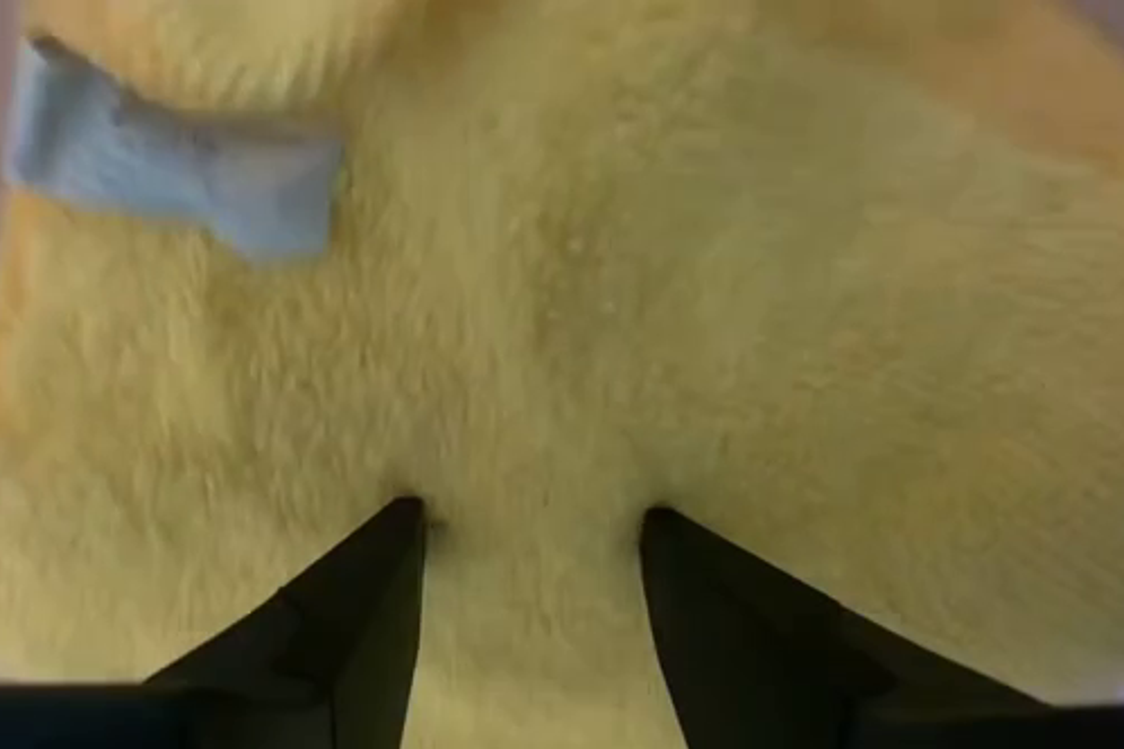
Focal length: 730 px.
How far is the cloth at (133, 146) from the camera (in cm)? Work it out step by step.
Actual size: about 4.3 cm
Opposite edges: (13, 106), (330, 212)
Size in the image = sqrt((330 - 13)^2 + (212 - 106)^2) = 334 px
Depth = focal length * actual size / size in the image = 730 * 4.3 / 334 = 9.4 cm
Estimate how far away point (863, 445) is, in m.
0.106
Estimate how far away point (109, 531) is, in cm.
11.4
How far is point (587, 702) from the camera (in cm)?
12.0
